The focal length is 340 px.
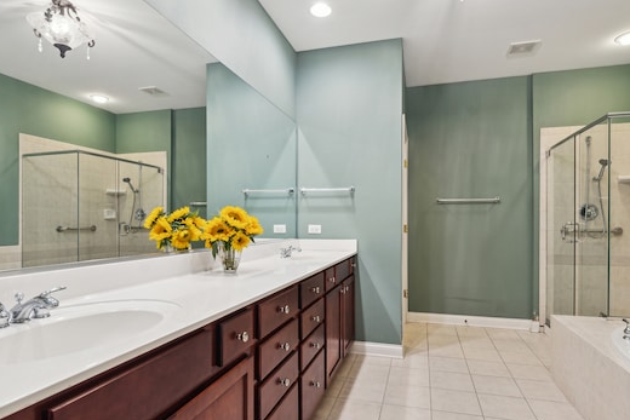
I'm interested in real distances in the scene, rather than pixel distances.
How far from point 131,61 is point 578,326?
2.71 metres

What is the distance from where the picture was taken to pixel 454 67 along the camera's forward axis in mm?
3170

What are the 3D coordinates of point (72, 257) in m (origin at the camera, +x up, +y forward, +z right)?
(-0.16, 1.16, -0.80)

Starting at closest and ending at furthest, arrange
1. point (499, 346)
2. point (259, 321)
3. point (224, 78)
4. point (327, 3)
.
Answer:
point (259, 321), point (224, 78), point (327, 3), point (499, 346)

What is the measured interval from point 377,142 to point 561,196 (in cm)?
177

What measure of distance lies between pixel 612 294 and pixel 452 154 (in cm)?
183

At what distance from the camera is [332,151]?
2836 millimetres

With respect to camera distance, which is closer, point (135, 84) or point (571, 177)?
point (135, 84)

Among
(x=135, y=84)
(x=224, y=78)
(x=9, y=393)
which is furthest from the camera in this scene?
(x=224, y=78)

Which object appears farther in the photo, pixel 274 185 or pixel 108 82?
pixel 274 185

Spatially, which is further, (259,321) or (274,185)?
(274,185)

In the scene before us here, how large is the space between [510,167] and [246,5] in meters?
2.79

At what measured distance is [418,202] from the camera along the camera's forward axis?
140 inches

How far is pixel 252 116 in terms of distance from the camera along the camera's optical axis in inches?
90.7

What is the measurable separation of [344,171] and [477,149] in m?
1.58

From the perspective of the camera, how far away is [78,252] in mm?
1186

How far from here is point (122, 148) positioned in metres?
1.35

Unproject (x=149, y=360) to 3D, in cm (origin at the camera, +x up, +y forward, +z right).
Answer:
(-31, 72, -34)

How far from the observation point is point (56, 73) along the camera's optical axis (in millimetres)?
1113

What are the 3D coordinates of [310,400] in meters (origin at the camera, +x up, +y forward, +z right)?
(-0.94, 1.64, -0.02)

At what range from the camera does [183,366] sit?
31.9 inches

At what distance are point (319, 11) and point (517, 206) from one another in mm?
2573

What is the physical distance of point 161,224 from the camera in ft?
4.95
